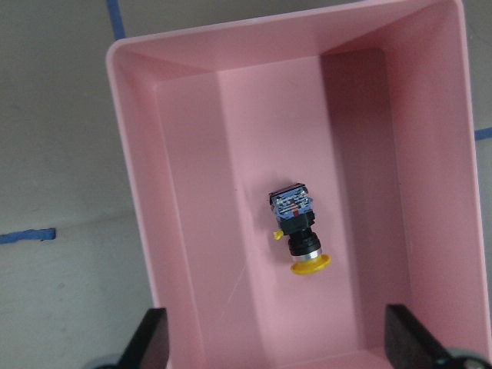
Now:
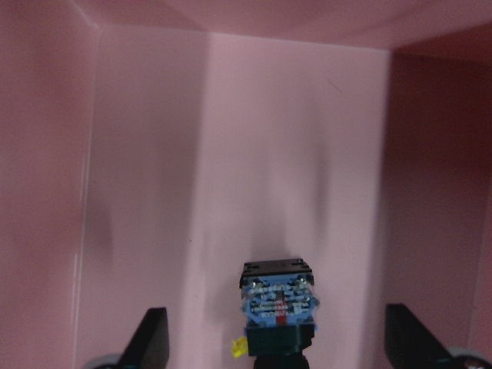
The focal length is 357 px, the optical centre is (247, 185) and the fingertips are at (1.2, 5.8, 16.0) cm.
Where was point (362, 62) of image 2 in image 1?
[305, 65]
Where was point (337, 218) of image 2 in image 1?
[313, 156]
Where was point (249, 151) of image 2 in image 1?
[255, 132]
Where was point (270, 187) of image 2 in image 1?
[272, 149]
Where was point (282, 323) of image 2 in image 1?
[297, 214]
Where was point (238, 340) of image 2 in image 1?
[277, 232]
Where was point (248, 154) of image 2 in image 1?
[255, 135]
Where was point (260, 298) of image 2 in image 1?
[282, 205]
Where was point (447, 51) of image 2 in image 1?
[352, 47]
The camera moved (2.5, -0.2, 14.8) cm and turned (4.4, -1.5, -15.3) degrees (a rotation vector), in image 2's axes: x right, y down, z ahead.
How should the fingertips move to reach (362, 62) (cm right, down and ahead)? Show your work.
In image 1: (305, 65)
Lens distortion: small
Corrected for the turn = (305, 65) rotated by (-4.4, 1.5, 15.3) degrees = (339, 114)
Shift in y = 114 - 62 = 52 px
Pixels from centre = 114 - 185 = -71 px
Depth = (focal length · move down - pixels from centre · move ahead) / shift = (357 · (-0.2) - (-71) · 14.8) / 52 = (-71.4 - (-1050.8)) / 52 = 979.4 / 52 = 18.8 cm
Right of the camera = (x - centre x) · depth / focal length = (362 - 247) · 18.8 / 357 = 6.1 cm
Down from the camera = (y - centre y) · depth / focal length = (62 - 185) · 18.8 / 357 = -6.5 cm
From the fingertips = (right, down, depth) - fingertips = (6.1, -6.5, 18.8) - (1.2, 5.8, 16.0) = (4.9, -12.3, 2.8) cm
If I closed now, would that point be between the fingertips? no
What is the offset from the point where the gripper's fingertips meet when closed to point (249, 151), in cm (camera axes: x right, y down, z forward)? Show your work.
In image 1: (255, 132)
Lens distortion: small
Corrected for the turn = (255, 132) rotated by (-4.4, 1.5, 15.3) degrees = (274, 165)
Shift in x = 274 - 249 = 25 px
Pixels from centre = 274 - 247 = 27 px
Depth = (focal length · move right - pixels from centre · move ahead) / shift = (357 · 2.5 - 27 · 14.8) / 25 = (892.5 - 399.6) / 25 = 492.9 / 25 = 19.7 cm
Right of the camera = (x - centre x) · depth / focal length = (249 - 247) · 19.7 / 357 = 0.1 cm
Down from the camera = (y - centre y) · depth / focal length = (151 - 185) · 19.7 / 357 = -1.9 cm
From the fingertips = (right, down, depth) - fingertips = (0.1, -1.9, 19.7) - (1.2, 5.8, 16.0) = (-1.1, -7.7, 3.7) cm
If I closed now, would that point be between the fingertips? no
